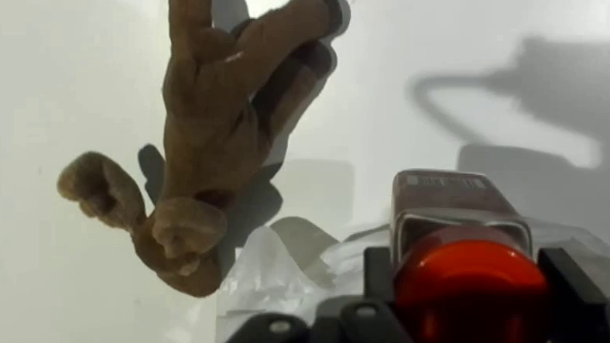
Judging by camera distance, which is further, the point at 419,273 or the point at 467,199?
the point at 467,199

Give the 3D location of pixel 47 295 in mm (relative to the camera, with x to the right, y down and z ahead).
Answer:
(-195, 95, 451)

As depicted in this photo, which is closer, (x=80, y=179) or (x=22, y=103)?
(x=80, y=179)

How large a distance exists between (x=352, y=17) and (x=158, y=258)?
198 mm

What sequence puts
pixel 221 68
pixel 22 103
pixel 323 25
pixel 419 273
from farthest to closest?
pixel 22 103 > pixel 323 25 > pixel 221 68 > pixel 419 273

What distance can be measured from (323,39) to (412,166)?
0.10 m

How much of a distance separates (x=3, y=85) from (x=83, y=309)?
0.563ft

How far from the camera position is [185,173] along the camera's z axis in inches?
13.66

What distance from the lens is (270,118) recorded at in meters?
0.37

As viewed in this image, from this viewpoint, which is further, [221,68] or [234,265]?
[234,265]

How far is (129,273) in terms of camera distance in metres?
0.44

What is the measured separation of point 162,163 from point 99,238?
0.08 meters

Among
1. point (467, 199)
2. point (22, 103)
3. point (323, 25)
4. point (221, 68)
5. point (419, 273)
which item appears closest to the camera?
point (419, 273)

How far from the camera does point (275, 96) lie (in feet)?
1.20

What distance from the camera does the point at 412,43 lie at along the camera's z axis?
0.38 metres

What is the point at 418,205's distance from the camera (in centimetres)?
18.1

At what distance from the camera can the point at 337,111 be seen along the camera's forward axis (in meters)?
0.39

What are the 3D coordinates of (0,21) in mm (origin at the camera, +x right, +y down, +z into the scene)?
(-203, -100, 412)

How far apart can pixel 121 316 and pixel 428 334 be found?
35.4 cm

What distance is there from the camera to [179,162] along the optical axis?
1.131 feet

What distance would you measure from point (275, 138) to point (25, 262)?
22.1 centimetres

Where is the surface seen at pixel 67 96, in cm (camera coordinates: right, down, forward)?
(-16.3, -5.1, 41.6)

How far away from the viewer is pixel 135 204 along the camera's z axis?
0.37 meters
